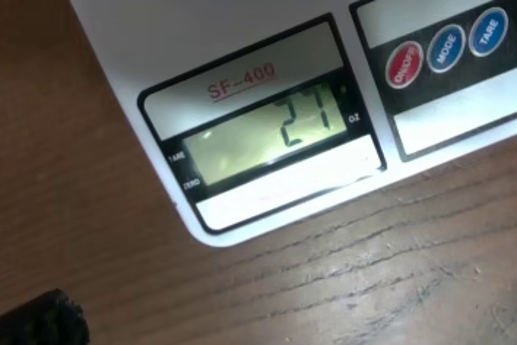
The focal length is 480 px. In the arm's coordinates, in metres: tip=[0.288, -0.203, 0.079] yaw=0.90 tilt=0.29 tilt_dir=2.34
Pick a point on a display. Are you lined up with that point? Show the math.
Display: at (300, 120)
Where the gripper would land: (298, 217)
Error right in the picture ≈ 0.000 m
Error up in the picture ≈ 0.035 m
Picture right, in the arm's axes = (cos(yaw), sin(yaw)) = (cos(0.90), sin(0.90)) = (0.622, 0.783)
Picture up, in the arm's axes = (-sin(yaw), cos(yaw)) = (-0.783, 0.622)
Move = error right × picture right + error up × picture up = 0.000 × (0.622, 0.783) + 0.035 × (-0.783, 0.622) = (-0.027, 0.022) m
Target = tip + move = (0.288, -0.203) + (-0.027, 0.022) = (0.261, -0.181) m
Length of the move = √((-0.027)² + 0.022²) = 0.035 m
Lined up (within 0.02 m)? 0.035 ≥ 0.02, so no
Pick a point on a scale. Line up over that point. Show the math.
Scale: at (326, 63)
Where the gripper would land: (298, 217)
Error right in the picture ≈ 0.009 m
Error up in the picture ≈ 0.053 m
Picture right, in the arm's axes = (cos(yaw), sin(yaw)) = (cos(0.90), sin(0.90)) = (0.622, 0.783)
Picture up, in the arm's axes = (-sin(yaw), cos(yaw)) = (-0.783, 0.622)
Move = error right × picture right + error up × picture up = 0.009 × (0.622, 0.783) + 0.053 × (-0.783, 0.622) = (-0.036, 0.040) m
Target = tip + move = (0.288, -0.203) + (-0.036, 0.040) = (0.252, -0.163) m
Length of the move = √((-0.036)² + 0.040²) = 0.054 m
Already lined up (within 0.02 m)? 0.054 ≥ 0.02, so no
